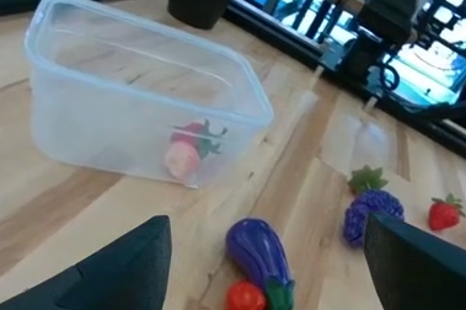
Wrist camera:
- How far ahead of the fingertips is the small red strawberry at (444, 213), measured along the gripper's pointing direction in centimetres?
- around 30.7 centimetres
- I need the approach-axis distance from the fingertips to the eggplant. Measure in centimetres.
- around 14.3 centimetres
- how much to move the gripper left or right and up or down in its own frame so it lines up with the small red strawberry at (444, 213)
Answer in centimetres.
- right 23.4 centimetres, down 15.3 centimetres
